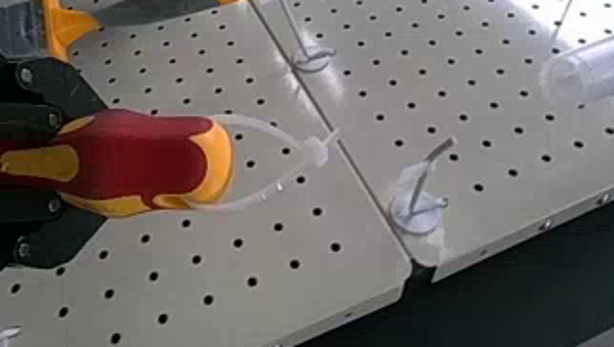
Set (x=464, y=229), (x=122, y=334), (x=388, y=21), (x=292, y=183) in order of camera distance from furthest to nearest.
(x=388, y=21)
(x=292, y=183)
(x=464, y=229)
(x=122, y=334)

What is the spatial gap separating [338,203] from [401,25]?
204mm

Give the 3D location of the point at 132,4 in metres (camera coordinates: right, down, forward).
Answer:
(-0.122, -0.118, 0.278)

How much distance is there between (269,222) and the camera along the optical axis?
284mm

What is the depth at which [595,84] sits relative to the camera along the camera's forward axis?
21.2 centimetres

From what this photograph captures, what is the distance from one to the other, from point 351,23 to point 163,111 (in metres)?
0.198

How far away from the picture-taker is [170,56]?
0.386 meters

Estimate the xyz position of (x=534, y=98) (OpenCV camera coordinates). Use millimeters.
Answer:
(182, -61, 336)

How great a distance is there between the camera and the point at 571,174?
0.296 meters

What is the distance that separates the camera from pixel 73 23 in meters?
0.271

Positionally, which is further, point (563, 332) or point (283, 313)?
point (563, 332)

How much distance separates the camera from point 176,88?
0.361 m

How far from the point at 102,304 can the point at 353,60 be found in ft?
0.909

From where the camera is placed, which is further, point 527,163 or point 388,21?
point 388,21

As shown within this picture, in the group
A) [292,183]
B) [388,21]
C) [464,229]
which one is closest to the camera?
[464,229]

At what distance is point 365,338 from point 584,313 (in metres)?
0.148

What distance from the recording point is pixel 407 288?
270 mm

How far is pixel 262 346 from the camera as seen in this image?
24.1 centimetres

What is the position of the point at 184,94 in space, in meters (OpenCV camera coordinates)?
(-0.108, -0.070, 0.357)

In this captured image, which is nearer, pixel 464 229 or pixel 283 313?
pixel 283 313

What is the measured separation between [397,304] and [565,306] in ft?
0.369

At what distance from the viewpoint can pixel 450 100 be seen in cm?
33.9

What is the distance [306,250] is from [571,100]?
0.174m
